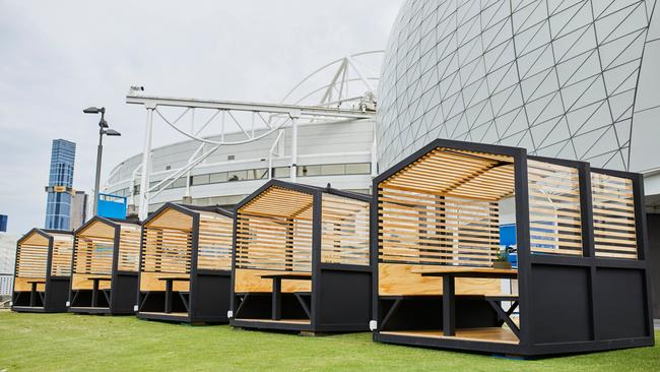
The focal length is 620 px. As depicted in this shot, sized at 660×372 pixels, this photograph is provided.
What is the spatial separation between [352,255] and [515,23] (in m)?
16.2

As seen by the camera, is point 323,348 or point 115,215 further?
point 115,215

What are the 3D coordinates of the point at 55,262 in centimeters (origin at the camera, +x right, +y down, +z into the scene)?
(-1097, 306, 2464)

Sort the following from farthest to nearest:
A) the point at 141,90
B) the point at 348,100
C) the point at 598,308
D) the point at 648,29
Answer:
the point at 348,100, the point at 141,90, the point at 648,29, the point at 598,308

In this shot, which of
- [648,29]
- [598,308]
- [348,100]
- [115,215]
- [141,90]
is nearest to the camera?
[598,308]

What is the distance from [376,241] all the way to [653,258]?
46.9ft

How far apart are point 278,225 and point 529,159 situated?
846 cm

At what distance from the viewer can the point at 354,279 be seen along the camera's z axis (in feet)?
42.5

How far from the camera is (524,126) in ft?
77.6

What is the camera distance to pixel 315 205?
1248 centimetres

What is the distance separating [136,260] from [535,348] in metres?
16.7

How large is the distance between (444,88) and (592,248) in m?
23.2

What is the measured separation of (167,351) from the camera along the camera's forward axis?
9.59 m

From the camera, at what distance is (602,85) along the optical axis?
1986 cm

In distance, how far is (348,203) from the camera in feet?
43.2

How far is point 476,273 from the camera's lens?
898 cm

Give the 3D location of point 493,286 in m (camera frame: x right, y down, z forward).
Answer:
(3.48, 2.12, 13.09)

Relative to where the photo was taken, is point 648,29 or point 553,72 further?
point 553,72

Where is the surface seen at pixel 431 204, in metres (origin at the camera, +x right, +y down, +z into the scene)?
(2.02, 0.38, 12.35)

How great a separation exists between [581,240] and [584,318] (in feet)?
3.64

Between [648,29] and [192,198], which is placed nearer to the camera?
[648,29]

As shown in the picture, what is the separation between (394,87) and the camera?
4028cm

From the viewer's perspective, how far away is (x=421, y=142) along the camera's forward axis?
33.7 meters
